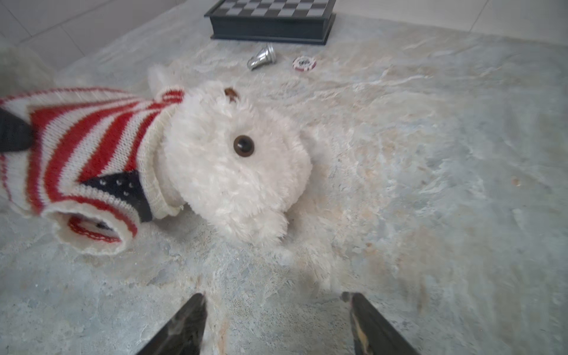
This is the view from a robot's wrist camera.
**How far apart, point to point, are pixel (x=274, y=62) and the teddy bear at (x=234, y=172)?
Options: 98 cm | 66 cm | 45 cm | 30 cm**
30 cm

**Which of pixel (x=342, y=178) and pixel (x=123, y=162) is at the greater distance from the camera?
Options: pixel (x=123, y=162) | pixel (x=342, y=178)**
pixel (x=342, y=178)

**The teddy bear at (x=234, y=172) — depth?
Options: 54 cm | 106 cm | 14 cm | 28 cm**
14 cm

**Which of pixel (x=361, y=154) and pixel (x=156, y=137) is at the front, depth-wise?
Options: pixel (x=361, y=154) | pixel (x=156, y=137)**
pixel (x=156, y=137)

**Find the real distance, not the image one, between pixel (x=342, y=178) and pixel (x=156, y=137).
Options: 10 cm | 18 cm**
18 cm

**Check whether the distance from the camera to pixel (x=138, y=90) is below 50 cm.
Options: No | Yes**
Yes

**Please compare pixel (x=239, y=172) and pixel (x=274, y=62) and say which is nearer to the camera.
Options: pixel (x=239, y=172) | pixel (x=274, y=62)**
pixel (x=239, y=172)

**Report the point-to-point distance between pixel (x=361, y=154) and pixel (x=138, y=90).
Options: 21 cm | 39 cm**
39 cm

